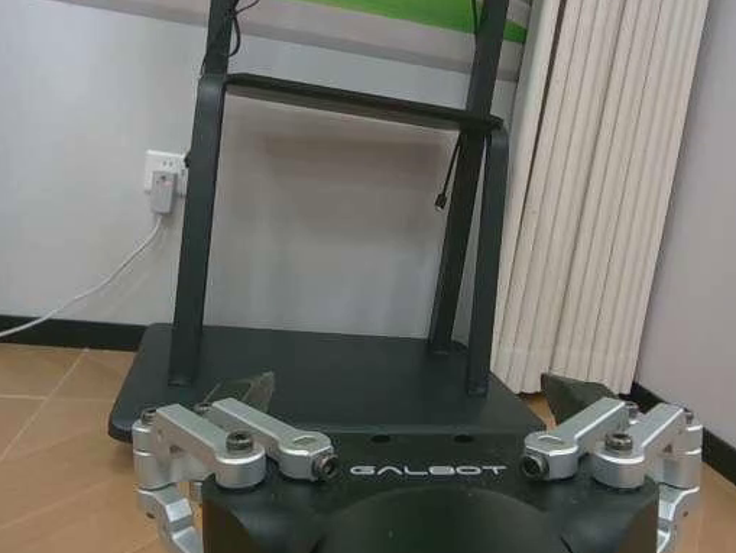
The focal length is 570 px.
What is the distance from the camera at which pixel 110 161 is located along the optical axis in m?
1.153

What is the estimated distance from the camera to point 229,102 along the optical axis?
45.51 inches

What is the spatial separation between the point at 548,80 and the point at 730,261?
1.691 feet

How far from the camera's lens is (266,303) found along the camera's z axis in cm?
127.4

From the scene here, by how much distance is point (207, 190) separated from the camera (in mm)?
922

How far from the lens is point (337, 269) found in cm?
128.7

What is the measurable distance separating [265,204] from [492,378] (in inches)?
23.65

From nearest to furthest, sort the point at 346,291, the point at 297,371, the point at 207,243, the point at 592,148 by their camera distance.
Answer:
1. the point at 207,243
2. the point at 297,371
3. the point at 592,148
4. the point at 346,291

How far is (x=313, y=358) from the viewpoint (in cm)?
112.9

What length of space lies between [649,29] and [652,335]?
0.673 metres

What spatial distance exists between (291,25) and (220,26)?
198 millimetres

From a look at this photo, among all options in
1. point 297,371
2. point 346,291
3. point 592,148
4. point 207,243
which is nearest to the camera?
point 207,243

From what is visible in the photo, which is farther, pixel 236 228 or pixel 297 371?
pixel 236 228

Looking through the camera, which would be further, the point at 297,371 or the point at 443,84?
the point at 443,84

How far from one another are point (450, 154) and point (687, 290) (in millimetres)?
597

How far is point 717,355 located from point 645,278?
0.737 feet

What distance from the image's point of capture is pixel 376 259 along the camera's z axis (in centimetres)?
129.8

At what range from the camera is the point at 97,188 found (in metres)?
1.162

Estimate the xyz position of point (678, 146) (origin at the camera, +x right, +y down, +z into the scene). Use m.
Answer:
(0.680, -0.283, 1.203)

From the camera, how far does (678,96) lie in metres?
1.176

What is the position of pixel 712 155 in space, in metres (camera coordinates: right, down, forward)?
(0.727, -0.255, 1.161)

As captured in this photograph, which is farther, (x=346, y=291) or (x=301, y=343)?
(x=346, y=291)

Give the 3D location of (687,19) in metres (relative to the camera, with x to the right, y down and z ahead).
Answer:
(0.669, -0.538, 1.139)
